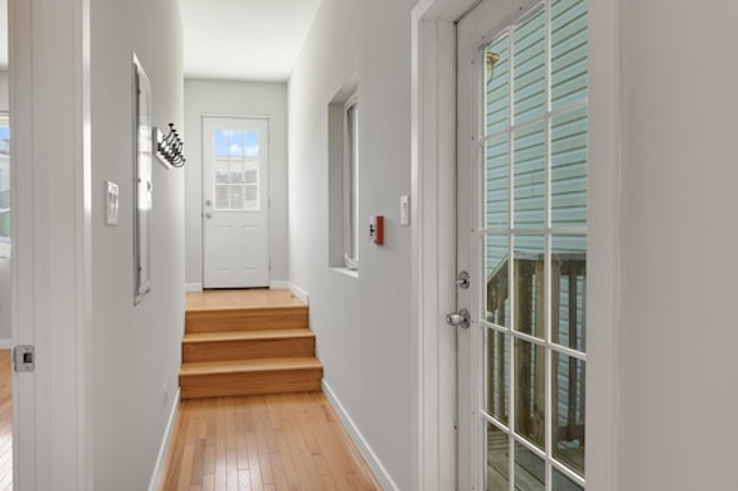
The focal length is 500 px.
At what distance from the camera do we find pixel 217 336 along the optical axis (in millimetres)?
4226

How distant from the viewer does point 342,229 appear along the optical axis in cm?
393

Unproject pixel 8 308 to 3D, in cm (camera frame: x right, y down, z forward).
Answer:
(-380, 66, 515)

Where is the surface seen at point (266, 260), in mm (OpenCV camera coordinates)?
(-1242, 176, 6041)

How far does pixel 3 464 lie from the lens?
269 centimetres

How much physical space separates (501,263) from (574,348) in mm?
411

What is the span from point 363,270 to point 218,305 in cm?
240

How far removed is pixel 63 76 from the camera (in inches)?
43.2

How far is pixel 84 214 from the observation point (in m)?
1.15

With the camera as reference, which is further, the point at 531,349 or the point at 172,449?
the point at 172,449

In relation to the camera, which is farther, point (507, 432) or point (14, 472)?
point (507, 432)

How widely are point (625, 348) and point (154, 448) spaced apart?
2.27 meters

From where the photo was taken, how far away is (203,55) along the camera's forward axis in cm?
494

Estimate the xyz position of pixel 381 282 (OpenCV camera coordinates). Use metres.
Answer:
(0.06, 0.18, 2.46)

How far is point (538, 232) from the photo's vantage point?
4.70ft

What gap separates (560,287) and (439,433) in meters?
0.87

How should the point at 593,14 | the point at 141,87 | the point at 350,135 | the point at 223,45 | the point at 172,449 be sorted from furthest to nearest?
the point at 223,45
the point at 350,135
the point at 172,449
the point at 141,87
the point at 593,14

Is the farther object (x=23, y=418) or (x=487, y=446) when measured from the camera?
(x=487, y=446)

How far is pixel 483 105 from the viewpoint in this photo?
5.70 feet

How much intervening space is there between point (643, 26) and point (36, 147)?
1.25 meters

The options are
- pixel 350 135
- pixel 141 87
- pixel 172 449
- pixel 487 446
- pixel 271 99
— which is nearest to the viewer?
pixel 487 446

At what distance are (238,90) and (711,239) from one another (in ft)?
19.0

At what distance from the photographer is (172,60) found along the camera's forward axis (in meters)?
3.39
